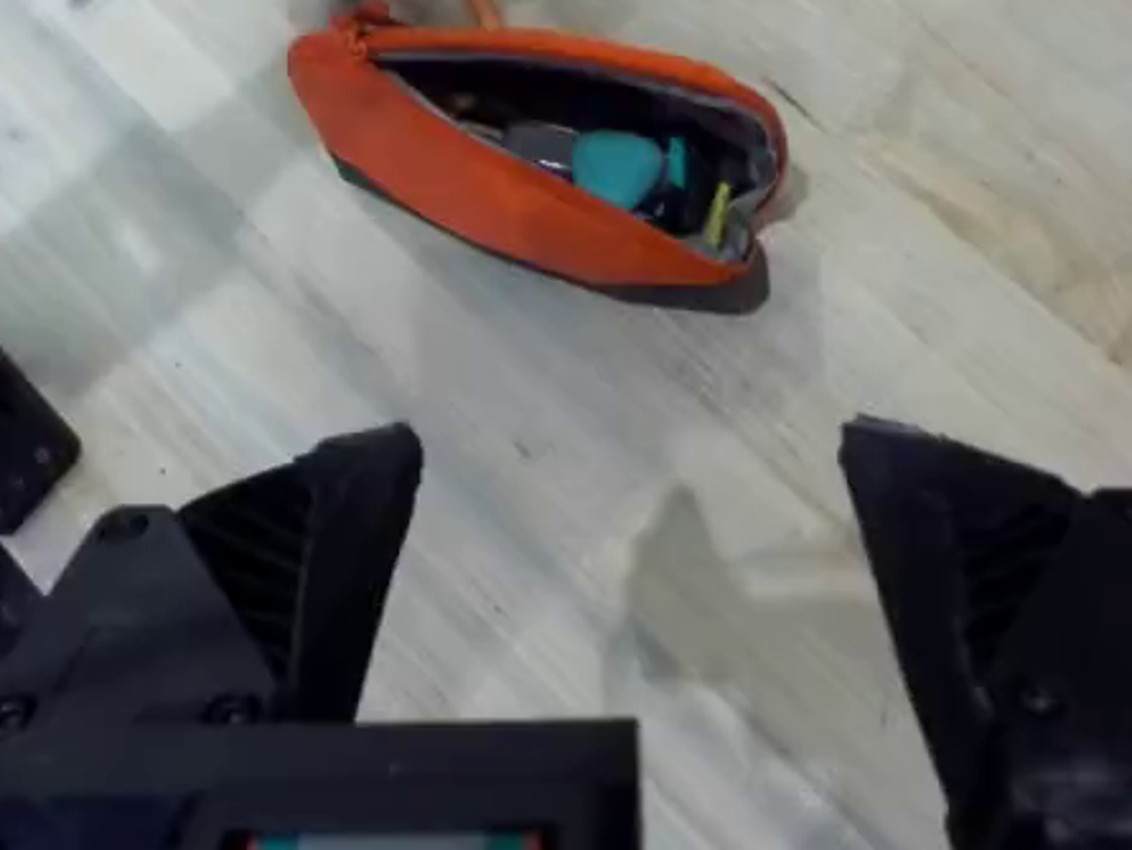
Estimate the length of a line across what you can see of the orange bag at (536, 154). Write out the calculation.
Physical size ≈ 10.8 cm
Edges: (484, 251), (599, 38)
Size in pixels = √((599 - 484)² + (251 - 38)²) = 242 px
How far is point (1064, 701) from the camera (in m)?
0.109
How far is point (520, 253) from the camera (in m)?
0.414
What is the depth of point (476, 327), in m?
0.462
